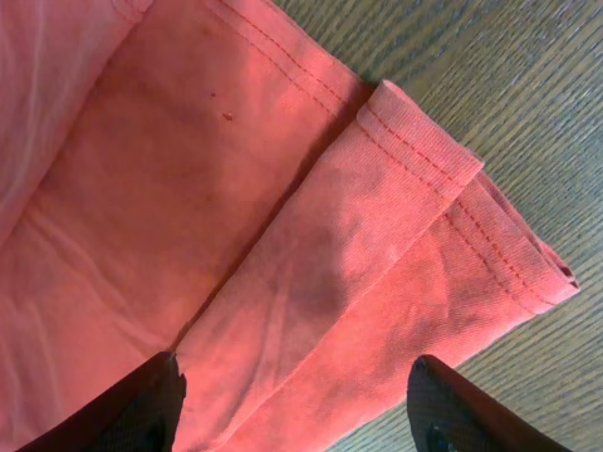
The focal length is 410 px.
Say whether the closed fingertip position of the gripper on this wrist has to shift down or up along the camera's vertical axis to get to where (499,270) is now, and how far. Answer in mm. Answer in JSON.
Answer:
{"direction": "up", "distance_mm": 20}

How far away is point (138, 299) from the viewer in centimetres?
21.8

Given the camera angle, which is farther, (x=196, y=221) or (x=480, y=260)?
(x=196, y=221)

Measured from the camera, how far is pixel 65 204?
8.73 inches

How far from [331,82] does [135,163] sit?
105 mm

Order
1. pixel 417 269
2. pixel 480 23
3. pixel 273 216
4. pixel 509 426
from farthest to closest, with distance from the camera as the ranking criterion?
pixel 273 216 > pixel 417 269 > pixel 480 23 > pixel 509 426

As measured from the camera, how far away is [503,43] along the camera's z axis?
0.127 metres

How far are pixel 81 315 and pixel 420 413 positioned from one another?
21.9 centimetres

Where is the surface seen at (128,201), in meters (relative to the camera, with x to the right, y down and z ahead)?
(-0.087, -0.012, 0.203)

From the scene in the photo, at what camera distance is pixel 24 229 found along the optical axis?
0.241 metres

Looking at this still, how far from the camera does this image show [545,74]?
0.126 m

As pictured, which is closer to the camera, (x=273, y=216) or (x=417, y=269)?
(x=417, y=269)

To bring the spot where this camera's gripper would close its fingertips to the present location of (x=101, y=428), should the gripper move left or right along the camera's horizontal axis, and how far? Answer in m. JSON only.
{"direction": "left", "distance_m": 0.028}

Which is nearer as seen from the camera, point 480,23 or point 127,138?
point 480,23

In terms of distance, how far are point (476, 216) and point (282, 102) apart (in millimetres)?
84

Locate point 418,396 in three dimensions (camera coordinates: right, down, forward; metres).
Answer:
(0.025, 0.037, 0.089)

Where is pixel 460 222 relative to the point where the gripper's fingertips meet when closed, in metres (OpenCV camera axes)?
(0.057, -0.036, 0.048)

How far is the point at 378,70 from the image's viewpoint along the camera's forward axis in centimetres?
14.4

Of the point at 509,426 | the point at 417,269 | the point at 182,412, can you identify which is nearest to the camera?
the point at 509,426

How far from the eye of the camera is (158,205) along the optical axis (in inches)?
7.73

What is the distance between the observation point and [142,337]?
0.224 m

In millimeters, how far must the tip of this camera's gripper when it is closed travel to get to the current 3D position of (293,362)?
98

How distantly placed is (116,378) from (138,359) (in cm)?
2.7

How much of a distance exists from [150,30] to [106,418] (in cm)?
16.5

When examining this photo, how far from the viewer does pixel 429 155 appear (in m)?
0.136

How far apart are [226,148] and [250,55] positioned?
3.9 cm

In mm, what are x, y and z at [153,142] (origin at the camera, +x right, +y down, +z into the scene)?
(-69, -39, 188)
